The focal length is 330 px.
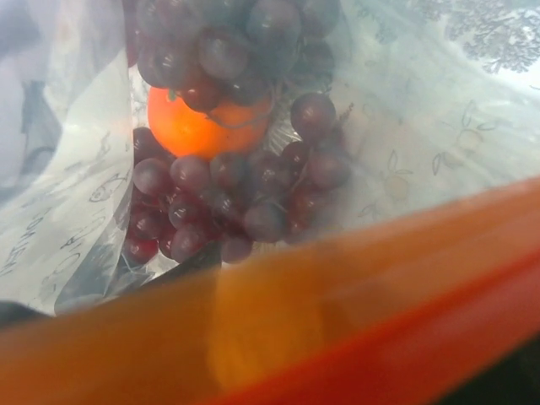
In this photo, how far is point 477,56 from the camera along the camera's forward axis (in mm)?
135

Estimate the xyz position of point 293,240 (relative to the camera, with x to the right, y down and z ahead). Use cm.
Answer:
(1.2, 1.8, 17.5)

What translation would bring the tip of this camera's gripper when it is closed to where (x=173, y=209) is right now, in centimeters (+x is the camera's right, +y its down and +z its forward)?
(-5.2, -1.7, 3.5)

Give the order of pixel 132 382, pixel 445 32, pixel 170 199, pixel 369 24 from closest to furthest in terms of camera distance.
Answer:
pixel 132 382
pixel 445 32
pixel 369 24
pixel 170 199

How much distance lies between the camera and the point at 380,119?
0.16 meters

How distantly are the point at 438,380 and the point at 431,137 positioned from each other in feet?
0.41

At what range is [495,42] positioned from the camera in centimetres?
13.1

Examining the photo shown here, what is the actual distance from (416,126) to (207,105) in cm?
10.4

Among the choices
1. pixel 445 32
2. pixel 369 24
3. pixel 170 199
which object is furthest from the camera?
pixel 170 199

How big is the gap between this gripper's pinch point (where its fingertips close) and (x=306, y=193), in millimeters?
39

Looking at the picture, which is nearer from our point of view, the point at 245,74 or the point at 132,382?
the point at 132,382

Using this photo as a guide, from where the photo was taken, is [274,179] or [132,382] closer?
[132,382]

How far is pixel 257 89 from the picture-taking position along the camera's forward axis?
17.4 cm

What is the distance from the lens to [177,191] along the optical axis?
185mm

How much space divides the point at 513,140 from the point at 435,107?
3.3cm

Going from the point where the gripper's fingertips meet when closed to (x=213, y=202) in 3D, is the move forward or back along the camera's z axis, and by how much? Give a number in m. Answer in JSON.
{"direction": "forward", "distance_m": 0.031}

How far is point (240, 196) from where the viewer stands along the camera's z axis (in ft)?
0.58

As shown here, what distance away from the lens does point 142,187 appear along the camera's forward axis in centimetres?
18.8

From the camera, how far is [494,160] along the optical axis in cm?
13.3

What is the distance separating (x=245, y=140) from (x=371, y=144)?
0.07 meters

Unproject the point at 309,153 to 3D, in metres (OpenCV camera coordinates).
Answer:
(0.020, -0.027, 0.173)

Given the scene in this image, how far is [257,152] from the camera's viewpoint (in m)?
0.18

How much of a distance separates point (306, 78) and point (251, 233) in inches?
3.51

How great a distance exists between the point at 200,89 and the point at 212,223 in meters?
0.07

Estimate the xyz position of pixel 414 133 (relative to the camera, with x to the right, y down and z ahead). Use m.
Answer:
(0.067, -0.034, 0.153)

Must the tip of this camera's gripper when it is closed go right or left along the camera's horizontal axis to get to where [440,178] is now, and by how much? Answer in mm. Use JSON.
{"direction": "right", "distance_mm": 77}

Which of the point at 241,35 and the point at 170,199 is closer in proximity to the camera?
the point at 241,35
